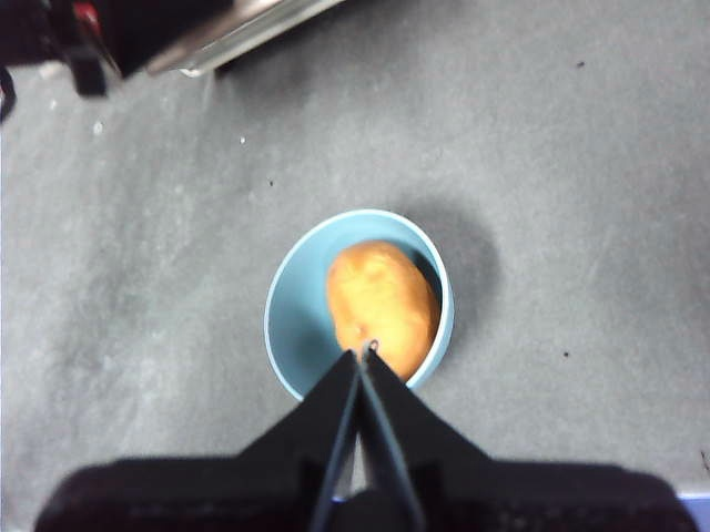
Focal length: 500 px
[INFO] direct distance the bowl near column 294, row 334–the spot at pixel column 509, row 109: 20.5 cm
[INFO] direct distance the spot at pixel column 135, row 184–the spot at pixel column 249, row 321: 22.9 cm
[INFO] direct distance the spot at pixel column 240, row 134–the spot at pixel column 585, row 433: 36.7 cm
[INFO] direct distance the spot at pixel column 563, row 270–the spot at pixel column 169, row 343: 31.7 cm
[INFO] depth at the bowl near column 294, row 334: 32.0 cm
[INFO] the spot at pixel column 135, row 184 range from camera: 51.5 cm
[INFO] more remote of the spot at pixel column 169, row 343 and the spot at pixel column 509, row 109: The spot at pixel column 169, row 343
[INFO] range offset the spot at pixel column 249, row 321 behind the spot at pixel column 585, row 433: 13.2 cm
